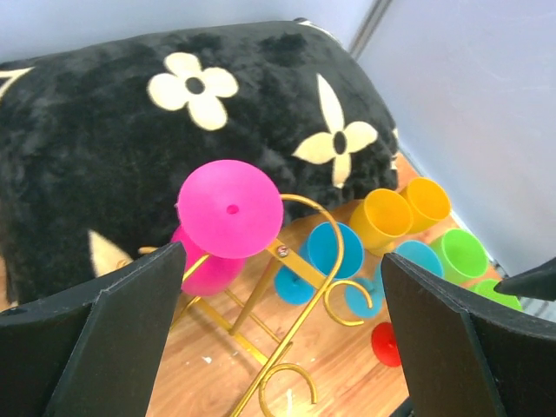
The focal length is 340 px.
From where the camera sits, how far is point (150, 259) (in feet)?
0.392

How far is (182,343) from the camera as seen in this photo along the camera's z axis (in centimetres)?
49.8

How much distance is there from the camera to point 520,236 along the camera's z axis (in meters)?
0.765

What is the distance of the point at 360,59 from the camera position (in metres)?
0.928

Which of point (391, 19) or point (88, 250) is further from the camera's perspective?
point (391, 19)

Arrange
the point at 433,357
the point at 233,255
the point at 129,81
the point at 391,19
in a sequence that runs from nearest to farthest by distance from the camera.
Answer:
the point at 433,357 → the point at 233,255 → the point at 129,81 → the point at 391,19

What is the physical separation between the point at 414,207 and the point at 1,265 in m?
0.617

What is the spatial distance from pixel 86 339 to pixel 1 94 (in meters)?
0.438

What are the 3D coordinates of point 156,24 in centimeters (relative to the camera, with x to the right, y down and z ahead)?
(-20.7, -30.6, 54.9)

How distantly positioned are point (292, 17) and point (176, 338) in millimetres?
655

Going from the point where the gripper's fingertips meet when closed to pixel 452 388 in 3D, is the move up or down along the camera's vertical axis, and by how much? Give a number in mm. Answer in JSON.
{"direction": "down", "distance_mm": 26}

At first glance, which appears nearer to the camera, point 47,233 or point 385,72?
point 47,233

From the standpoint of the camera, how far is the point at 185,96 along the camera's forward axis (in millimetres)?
398

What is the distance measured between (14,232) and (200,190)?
0.250m

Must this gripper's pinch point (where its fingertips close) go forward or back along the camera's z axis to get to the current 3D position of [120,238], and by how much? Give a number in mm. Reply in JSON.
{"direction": "forward", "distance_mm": 219}

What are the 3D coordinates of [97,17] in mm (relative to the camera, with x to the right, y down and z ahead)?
(-271, -283, 489)

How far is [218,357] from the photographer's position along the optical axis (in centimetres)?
50.4

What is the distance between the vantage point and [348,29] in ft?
2.788

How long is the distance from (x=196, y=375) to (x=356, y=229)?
320 millimetres

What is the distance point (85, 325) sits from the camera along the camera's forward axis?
7.6 centimetres

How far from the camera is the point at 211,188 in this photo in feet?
0.800

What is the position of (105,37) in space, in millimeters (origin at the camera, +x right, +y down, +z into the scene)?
(-276, -270, 521)

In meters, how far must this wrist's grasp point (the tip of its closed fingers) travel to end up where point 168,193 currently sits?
0.272

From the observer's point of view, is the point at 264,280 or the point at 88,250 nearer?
the point at 264,280

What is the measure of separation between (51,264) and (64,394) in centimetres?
33.3

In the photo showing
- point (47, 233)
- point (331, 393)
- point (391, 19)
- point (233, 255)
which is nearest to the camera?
point (233, 255)

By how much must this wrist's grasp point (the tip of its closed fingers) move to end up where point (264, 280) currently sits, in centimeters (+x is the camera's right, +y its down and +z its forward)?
(-1.5, 4.0, 14.2)
